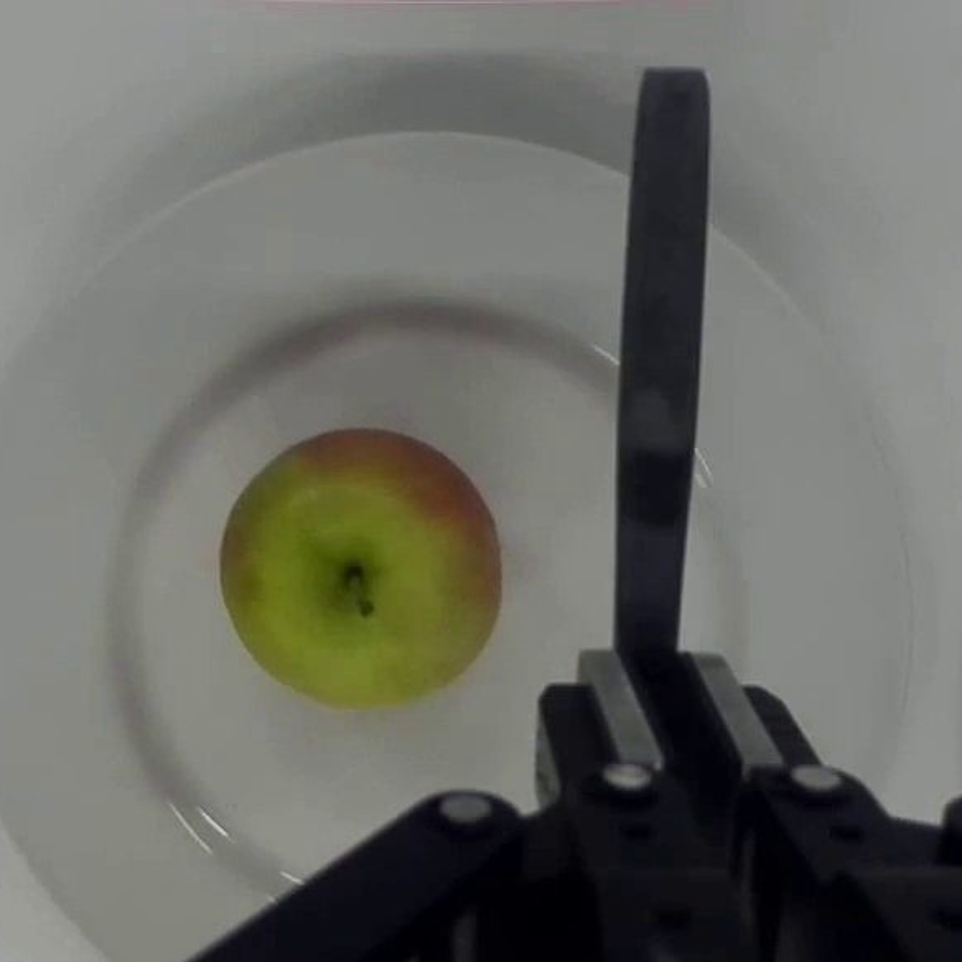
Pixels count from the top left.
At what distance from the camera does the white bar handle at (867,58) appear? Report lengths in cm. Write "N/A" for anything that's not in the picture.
N/A

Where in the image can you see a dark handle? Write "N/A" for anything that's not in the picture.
(661,313)

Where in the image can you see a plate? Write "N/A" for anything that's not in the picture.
(55,577)

